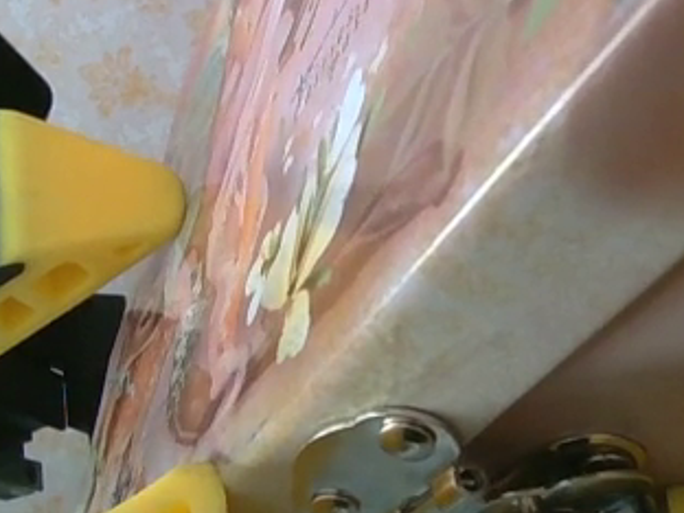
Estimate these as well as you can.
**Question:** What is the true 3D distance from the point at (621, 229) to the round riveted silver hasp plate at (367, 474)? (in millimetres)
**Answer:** about 41 millimetres

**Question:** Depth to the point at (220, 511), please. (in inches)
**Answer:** about 3.5 inches

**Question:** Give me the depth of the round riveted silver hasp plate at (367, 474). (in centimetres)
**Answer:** about 9.1 centimetres

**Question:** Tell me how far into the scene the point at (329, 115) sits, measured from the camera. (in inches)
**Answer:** about 4.3 inches

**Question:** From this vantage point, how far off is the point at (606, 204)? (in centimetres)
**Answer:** about 6.3 centimetres

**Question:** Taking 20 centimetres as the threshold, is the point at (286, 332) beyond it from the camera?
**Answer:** no

